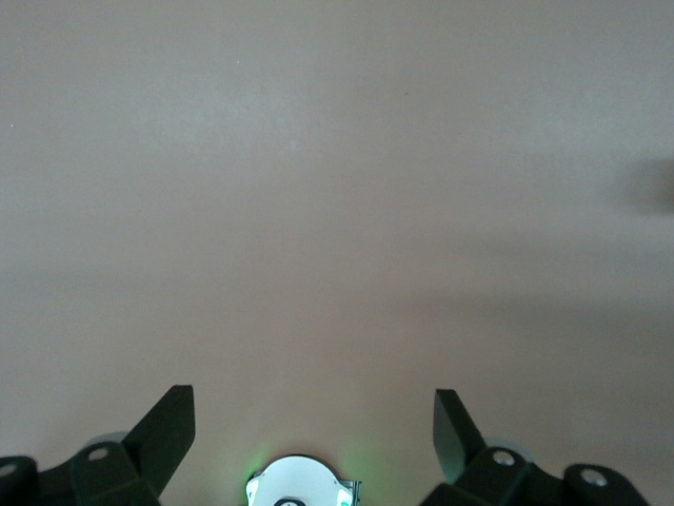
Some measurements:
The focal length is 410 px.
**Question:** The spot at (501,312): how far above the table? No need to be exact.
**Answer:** 0 centimetres

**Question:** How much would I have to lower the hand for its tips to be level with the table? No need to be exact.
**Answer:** 47 centimetres

